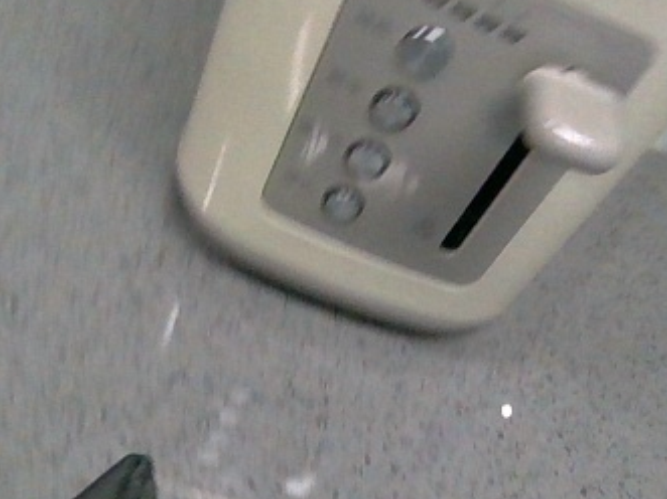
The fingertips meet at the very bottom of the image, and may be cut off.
Along the gripper's pointing direction, the cream two-slot toaster lies ahead of the fingertips by 15.0 centimeters.
The sideways correction needed to align the end effector with the cream two-slot toaster is 2.1 centimeters to the right.
